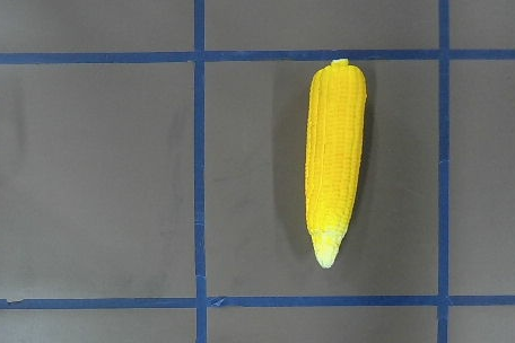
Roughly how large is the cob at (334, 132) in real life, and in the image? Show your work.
Real size ≈ 18.8 cm
Endpoints: (325, 267), (340, 59)
Size in the image = √((340 - 325)² + (267 - 59)²) = 209 px
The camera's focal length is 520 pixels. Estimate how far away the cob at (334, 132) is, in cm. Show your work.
Depth = focal length · real size / size in the image = 520 · 18.8 / 209 = 46.8 cm
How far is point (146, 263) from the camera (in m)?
0.51
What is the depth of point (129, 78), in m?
0.51
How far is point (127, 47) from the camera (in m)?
0.50
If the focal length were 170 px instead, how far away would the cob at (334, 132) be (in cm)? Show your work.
Depth = focal length · real size / size in the image = 170 · 18.8 / 209 = 15.3 cm
